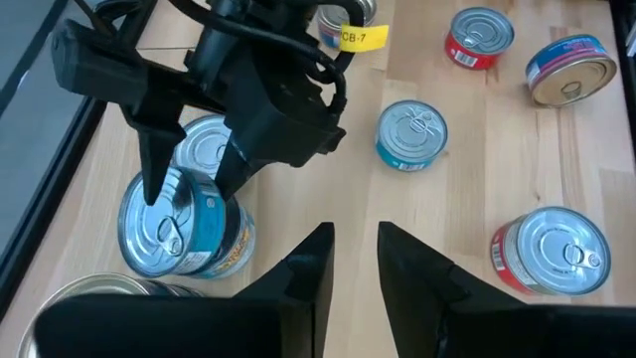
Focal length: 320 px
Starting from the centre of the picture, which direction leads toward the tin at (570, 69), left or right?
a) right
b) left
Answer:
a) right
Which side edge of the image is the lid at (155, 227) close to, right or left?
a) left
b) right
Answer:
a) left
